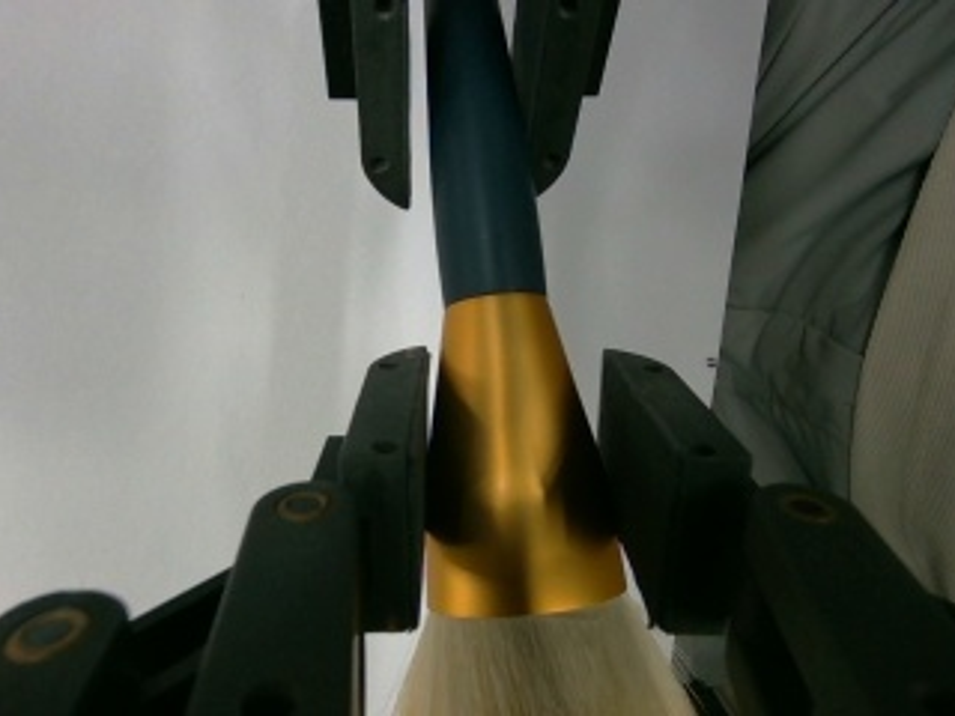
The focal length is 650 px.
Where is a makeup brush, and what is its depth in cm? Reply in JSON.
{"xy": [535, 639], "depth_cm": 7.5}
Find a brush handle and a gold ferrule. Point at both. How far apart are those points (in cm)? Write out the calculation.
Brush handle: pixel (481, 177), depth: about 8.5 cm
Gold ferrule: pixel (520, 544), depth: about 7.7 cm
Difference in the image plane: about 4.6 cm
Depth difference = 8.5 - 7.7 = 0.8 cm
Total distance = sqrt(difference in the image plane^2 + depth difference^2) = sqrt(4.6^2 + 0.8^2) = 4.7 cm
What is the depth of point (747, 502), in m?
0.07
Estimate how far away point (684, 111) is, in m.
0.18
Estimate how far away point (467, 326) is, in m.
0.08
